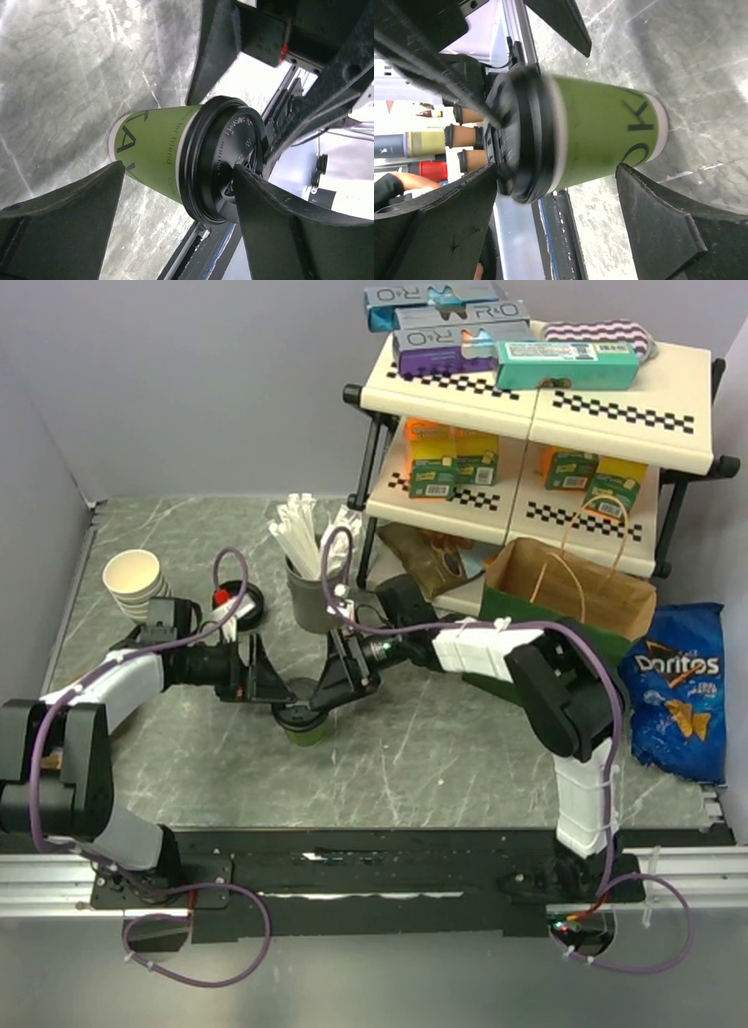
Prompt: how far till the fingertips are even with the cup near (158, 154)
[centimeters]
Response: 0.9

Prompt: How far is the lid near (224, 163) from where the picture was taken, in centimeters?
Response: 13.6

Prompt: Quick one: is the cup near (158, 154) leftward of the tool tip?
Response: Yes

